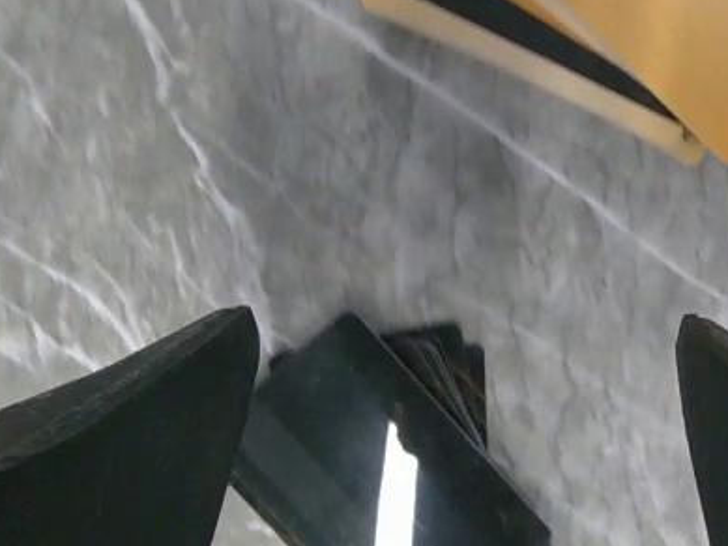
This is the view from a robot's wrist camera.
Seen from the camera, the spot at (145,502) lies at a depth of 4 in.
Along the camera's viewing axis, the spot at (626,124) is 8 in out.
From the spot at (145,502) to the spot at (218,432) it is 1 in.
Taking depth into account, the spot at (416,221) and the spot at (29,195) are 4 in apart.
Of the two, the spot at (218,432) and the spot at (566,163), the one nearest the camera is the spot at (218,432).
From the viewpoint of this photo, the spot at (654,146) is 8 in away.
